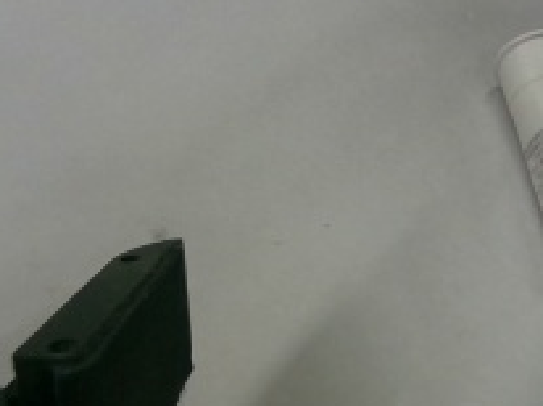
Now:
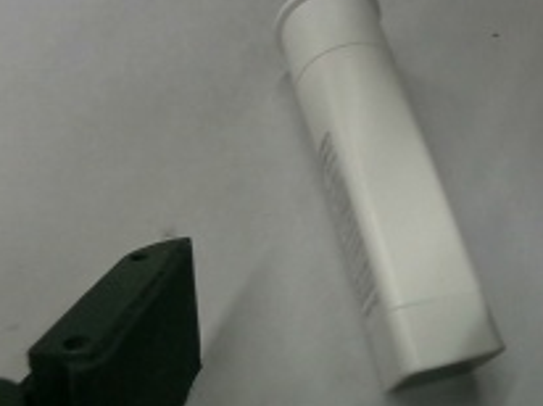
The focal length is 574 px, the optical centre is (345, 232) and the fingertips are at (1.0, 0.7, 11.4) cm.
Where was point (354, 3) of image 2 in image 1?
out of view
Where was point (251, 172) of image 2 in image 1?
[471, 152]
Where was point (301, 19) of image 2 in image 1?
[520, 54]
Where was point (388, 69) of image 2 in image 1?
out of view
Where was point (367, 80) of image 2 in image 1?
out of view
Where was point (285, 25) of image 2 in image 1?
[505, 56]
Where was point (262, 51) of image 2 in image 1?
[472, 71]
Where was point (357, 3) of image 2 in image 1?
out of view
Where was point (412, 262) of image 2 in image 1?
out of view
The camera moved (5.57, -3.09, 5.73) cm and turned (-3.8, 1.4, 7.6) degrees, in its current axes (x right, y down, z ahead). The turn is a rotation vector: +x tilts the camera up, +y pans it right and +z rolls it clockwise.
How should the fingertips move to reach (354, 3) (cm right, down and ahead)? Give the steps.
Same point in image 1: out of view, so can't triangulate
Depth by eye ≈ 13.1 cm
Right of the camera = (x - centre x) * depth / focal length = (354 - 345) * 13.1 / 574 = 0.2 cm
Down from the camera = (y - centre y) * depth / focal length = (3 - 232) * 13.1 / 574 = -5.2 cm
Offset = (right, down, depth) - fingertips = (0.2, -5.2, 13.1) - (1.0, 0.7, 11.4) = (-0.8, -5.9, 1.7) cm
If I closed now, would that point be between the fingertips? no
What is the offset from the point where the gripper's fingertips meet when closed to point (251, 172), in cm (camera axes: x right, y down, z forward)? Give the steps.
Same point in image 1: (471, 152)
Lens distortion: small
Without the rotation = (471, 152) rotated by (3.8, -1.4, -7.6) degrees = (444, 98)
Disparity in x = 444 - 251 = 193 px
Pixels from centre = 444 - 345 = 99 px
Depth = (focal length * move right - pixels from centre * move ahead) / disparity = (574 * 5.57 - 99 * 5.73) / 193 = (3197.18 - 567.27) / 193 = 2629.91 / 193 = 13.6 cm
Right of the camera = (x - centre x) * depth / focal length = (251 - 345) * 13.6 / 574 = -2.2 cm
Down from the camera = (y - centre y) * depth / focal length = (172 - 232) * 13.6 / 574 = -1.4 cm
Offset = (right, down, depth) - fingertips = (-2.2, -1.4, 13.6) - (1.0, 0.7, 11.4) = (-3.2, -2.1, 2.2) cm
If I closed now, would that point be between the fingertips? no
